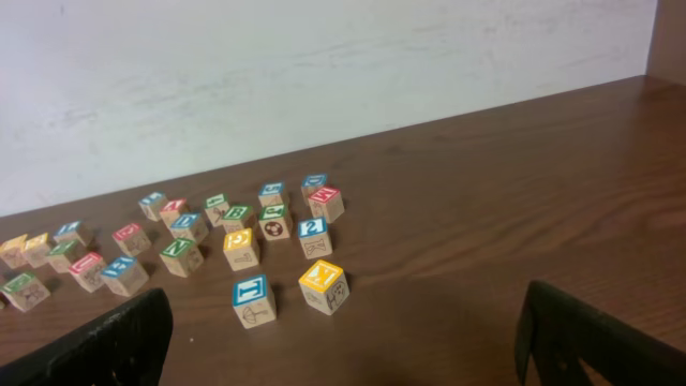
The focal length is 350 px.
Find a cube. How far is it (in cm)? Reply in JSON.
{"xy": [323, 282], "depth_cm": 29.4}
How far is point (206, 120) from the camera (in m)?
0.586
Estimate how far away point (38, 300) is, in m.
0.399
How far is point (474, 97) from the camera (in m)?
0.605
